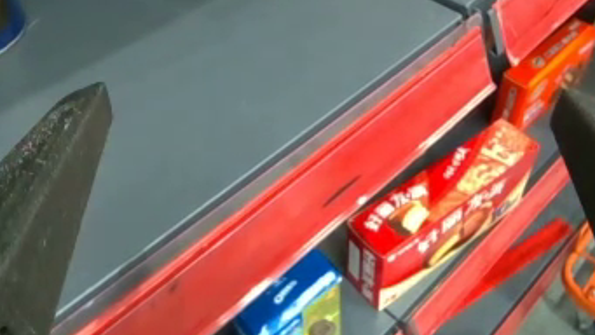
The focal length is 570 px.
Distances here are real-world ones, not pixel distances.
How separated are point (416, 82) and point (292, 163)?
8.6 cm

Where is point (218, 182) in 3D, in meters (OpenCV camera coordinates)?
(-0.034, 0.006, 0.244)

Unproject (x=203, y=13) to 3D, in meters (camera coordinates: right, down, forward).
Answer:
(-0.054, -0.089, 0.324)

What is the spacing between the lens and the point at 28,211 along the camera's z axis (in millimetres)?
88

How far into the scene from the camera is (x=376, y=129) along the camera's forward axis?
278 mm

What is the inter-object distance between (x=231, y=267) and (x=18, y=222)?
15.9 cm

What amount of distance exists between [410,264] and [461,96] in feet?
1.081

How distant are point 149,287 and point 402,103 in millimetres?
149

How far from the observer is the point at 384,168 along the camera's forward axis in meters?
0.288

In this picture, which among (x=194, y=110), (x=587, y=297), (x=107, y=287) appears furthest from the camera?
(x=587, y=297)

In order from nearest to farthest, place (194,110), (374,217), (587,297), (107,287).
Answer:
(107,287), (194,110), (374,217), (587,297)

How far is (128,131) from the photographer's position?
0.867ft

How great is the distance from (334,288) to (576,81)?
0.539 meters

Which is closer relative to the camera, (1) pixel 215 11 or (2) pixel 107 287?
(2) pixel 107 287

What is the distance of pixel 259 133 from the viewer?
0.859 ft

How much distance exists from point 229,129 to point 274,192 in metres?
0.039

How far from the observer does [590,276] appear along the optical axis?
3.113ft

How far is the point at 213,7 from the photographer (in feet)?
1.073

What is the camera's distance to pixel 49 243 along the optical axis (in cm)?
9.4

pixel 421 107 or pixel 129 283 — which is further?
pixel 421 107

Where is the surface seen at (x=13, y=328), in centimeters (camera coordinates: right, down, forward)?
(-4.1, 2.3, 8.2)

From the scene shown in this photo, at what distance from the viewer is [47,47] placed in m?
0.306

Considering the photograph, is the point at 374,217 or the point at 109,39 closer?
the point at 109,39
